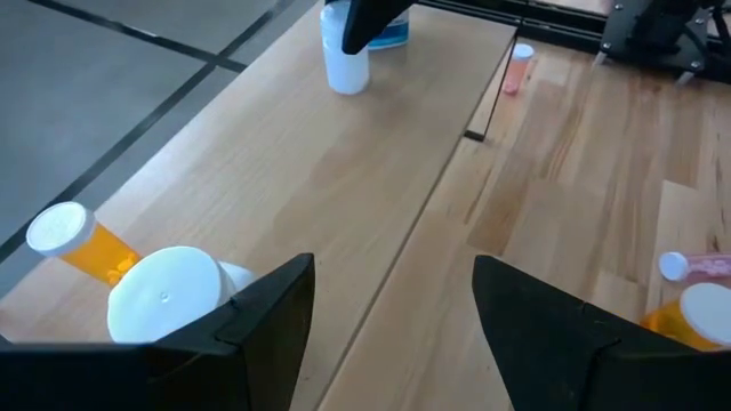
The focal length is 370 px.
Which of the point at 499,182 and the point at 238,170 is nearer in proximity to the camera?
the point at 238,170

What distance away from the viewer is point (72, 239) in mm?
164

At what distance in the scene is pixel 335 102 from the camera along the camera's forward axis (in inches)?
11.70

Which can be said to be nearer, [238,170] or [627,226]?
[238,170]

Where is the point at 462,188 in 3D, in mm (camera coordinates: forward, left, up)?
(425, -108, 23)

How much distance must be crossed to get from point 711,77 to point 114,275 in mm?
703

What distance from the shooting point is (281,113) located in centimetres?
29.2

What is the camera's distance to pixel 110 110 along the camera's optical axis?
5.962 ft

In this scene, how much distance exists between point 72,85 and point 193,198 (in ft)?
7.606

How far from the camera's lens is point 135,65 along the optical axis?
2.003m

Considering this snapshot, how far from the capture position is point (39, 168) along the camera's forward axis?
5.325 feet

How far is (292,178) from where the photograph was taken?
0.257 m

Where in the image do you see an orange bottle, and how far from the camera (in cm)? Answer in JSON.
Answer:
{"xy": [79, 242], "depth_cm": 16.7}

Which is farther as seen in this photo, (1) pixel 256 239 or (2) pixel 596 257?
(2) pixel 596 257

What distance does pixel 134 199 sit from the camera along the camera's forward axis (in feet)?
0.828

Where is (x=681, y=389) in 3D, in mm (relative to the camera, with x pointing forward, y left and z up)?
(45, -38, -22)

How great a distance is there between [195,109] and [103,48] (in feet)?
2.908

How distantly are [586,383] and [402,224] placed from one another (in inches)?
6.85

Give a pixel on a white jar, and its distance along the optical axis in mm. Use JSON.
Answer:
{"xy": [166, 292], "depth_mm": 125}
